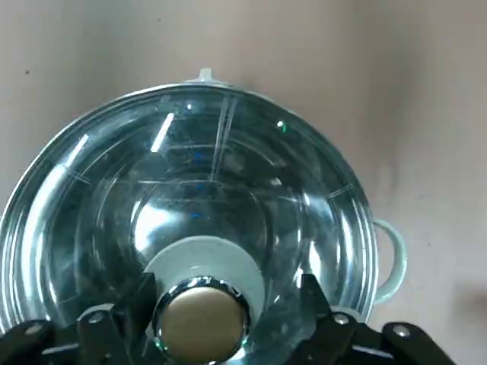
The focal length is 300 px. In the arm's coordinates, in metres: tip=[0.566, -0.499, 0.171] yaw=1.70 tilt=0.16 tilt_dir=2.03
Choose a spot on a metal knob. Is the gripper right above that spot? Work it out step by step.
Metal knob: at (202, 319)
Going straight down, the gripper lands at: (229, 282)
Error right in the image ≈ -0.014 m
Error up in the image ≈ -0.006 m
Image right, in the arm's axes = (cos(yaw), sin(yaw)) = (cos(1.70), sin(1.70)) = (-0.129, 0.992)
Image up, in the arm's axes = (-sin(yaw), cos(yaw)) = (-0.992, -0.129)
Move = error right · image right + error up · image up = -0.014 · (-0.129, 0.992) + (-0.006) · (-0.992, -0.129) = (0.008, -0.013) m
Goal = tip + move = (0.566, -0.499) + (0.008, -0.013) = (0.574, -0.512) m
Distance to move = √(0.008² + (-0.013)²) = 0.015 m
Lined up (within 0.02 m)? 0.015 < 0.02, so yes
